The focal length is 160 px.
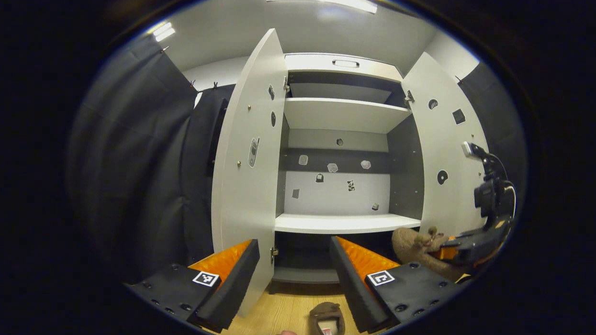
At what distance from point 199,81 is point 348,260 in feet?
6.326

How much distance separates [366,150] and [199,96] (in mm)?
1477

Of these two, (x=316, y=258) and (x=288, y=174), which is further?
(x=288, y=174)

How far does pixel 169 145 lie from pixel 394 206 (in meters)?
1.340

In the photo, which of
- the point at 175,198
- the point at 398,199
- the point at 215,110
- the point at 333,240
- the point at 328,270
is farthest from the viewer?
the point at 215,110

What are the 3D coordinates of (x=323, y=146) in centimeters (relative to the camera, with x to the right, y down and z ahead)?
(12.1, -11.6, 71.8)

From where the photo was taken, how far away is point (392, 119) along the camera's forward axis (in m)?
0.540

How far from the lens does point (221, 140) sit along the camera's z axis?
167 millimetres

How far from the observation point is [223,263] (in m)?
0.087

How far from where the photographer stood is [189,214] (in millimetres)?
809

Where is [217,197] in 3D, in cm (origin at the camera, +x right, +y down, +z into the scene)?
(-9.1, 3.8, 15.3)

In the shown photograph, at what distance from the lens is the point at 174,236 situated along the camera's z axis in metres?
0.648

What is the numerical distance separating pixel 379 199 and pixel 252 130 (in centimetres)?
66.6

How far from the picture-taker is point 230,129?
171 mm

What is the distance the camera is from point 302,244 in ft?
2.040

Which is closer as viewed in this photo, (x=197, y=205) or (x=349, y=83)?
(x=349, y=83)

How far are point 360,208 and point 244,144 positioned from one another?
0.626 meters

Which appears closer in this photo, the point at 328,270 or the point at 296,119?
the point at 328,270

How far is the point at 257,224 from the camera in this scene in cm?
26.9

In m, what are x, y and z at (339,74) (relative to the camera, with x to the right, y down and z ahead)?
(0.177, -0.447, 0.523)

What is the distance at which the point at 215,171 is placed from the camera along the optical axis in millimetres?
158

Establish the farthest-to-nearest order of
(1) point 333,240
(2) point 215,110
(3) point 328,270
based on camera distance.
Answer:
(2) point 215,110
(3) point 328,270
(1) point 333,240

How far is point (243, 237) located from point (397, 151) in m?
0.696
